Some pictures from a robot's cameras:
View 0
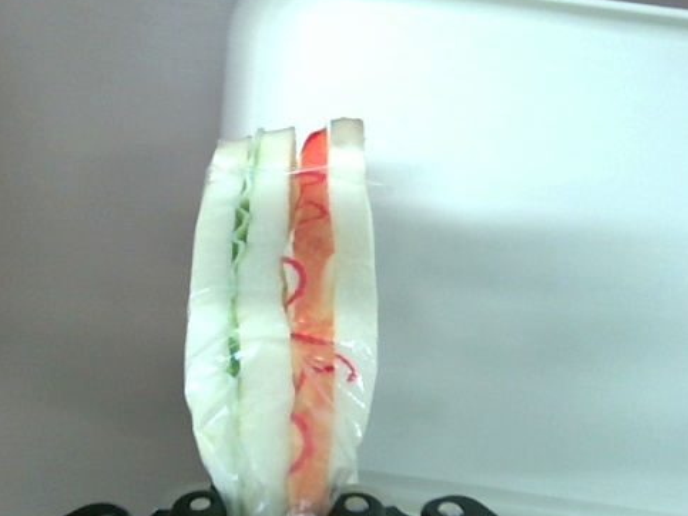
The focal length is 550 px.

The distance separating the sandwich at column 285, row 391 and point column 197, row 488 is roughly thirty-two millimetres.
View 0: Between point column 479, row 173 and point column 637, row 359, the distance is one hundred thirty millimetres.
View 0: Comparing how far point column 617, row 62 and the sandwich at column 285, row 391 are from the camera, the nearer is the sandwich at column 285, row 391.
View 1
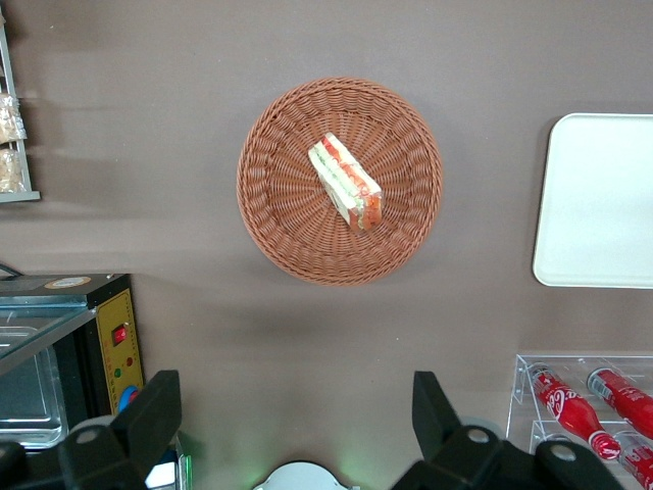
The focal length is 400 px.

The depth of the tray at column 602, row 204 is six hundred twelve millimetres.
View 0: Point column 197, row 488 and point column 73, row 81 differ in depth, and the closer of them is point column 197, row 488.
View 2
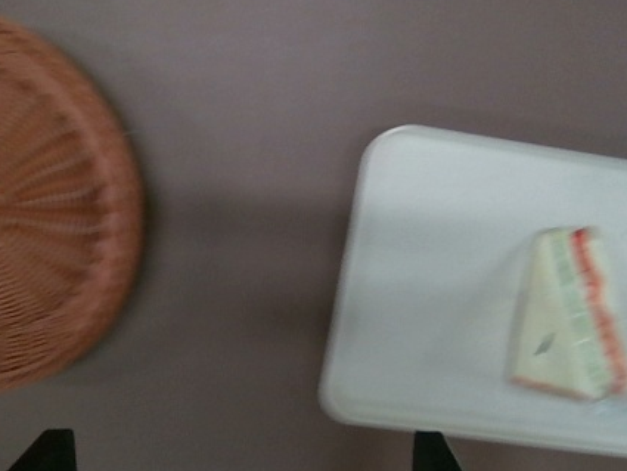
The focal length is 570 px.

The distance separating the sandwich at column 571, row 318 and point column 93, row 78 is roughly four hundred twenty-seven millimetres.
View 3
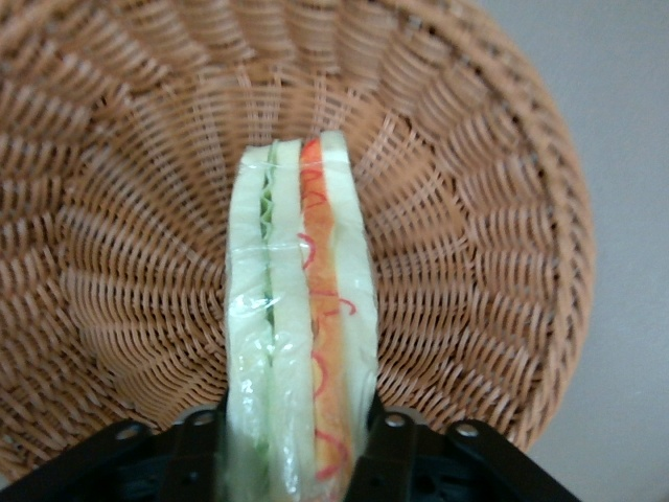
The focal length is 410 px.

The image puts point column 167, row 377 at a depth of two hundred twenty-five millimetres.
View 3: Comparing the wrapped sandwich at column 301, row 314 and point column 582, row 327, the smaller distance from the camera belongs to the wrapped sandwich at column 301, row 314.
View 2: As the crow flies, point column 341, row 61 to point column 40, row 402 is three hundred ninety-nine millimetres.
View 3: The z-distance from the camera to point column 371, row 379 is one hundred twenty-eight millimetres.
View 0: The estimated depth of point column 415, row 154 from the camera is two hundred sixty-eight millimetres.
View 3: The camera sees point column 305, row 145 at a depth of one hundred sixty-three millimetres.
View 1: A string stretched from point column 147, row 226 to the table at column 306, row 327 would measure three hundred ten millimetres.
